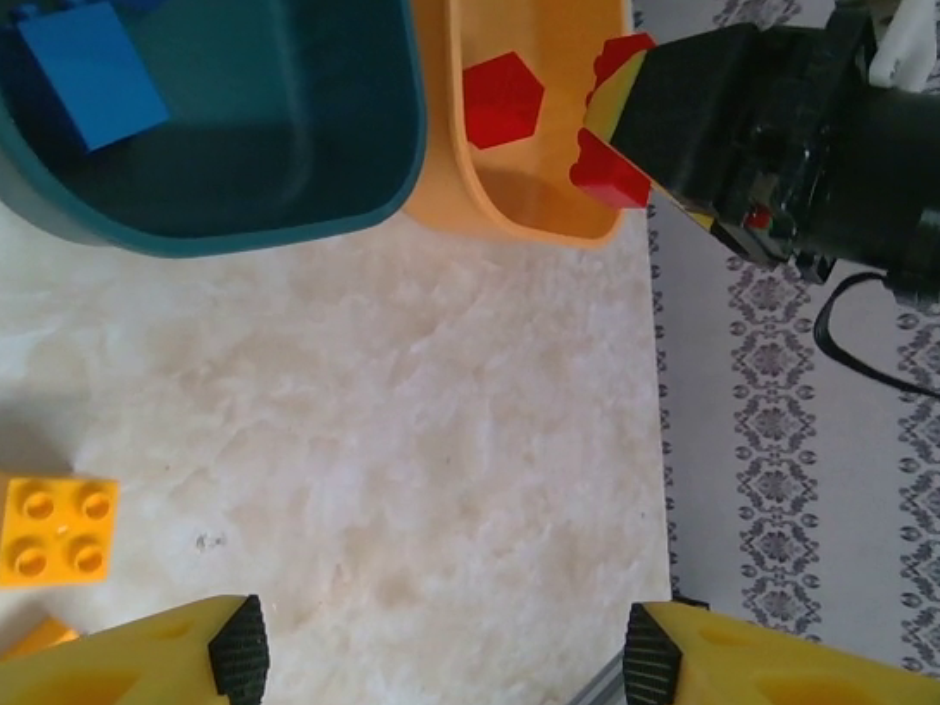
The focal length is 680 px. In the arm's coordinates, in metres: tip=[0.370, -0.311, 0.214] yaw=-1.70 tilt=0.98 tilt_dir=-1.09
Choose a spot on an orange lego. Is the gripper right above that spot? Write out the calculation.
Orange lego: at (35, 530)
Where the gripper would land: (26, 514)
Error right in the picture ≈ 0.003 m
Error up in the picture ≈ -0.005 m
Picture right, in the arm's axes = (cos(yaw), sin(yaw)) = (cos(-1.70), sin(-1.70)) = (-0.129, -0.992)
Picture up, in the arm's axes = (-sin(yaw), cos(yaw)) = (0.992, -0.129)
Move = error right * picture right + error up * picture up = 0.003 * (-0.129, -0.992) + (-0.005) * (0.992, -0.129) = (-0.005, -0.002) m
Goal = tip + move = (0.370, -0.311) + (-0.005, -0.002) = (0.365, -0.313) m
Distance to move = sqrt((-0.005)^2 + (-0.002)^2) = 0.005 m
Lined up (within 0.02 m)? 0.005 < 0.02, so yes
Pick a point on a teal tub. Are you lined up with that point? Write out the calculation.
Teal tub: at (282, 64)
Where the gripper would land: (26, 514)
Error right in the picture ≈ 0.105 m
Error up in the picture ≈ 0.184 m
Picture right, in the arm's axes = (cos(yaw), sin(yaw)) = (cos(-1.70), sin(-1.70)) = (-0.129, -0.992)
Picture up, in the arm's axes = (-sin(yaw), cos(yaw)) = (0.992, -0.129)
Move = error right * picture right + error up * picture up = 0.105 * (-0.129, -0.992) + 0.184 * (0.992, -0.129) = (0.169, -0.128) m
Goal = tip + move = (0.370, -0.311) + (0.169, -0.128) = (0.539, -0.439) m
Distance to move = sqrt(0.169^2 + (-0.128)^2) = 0.212 m
Lined up (within 0.02 m)? 0.212 >= 0.02, so no
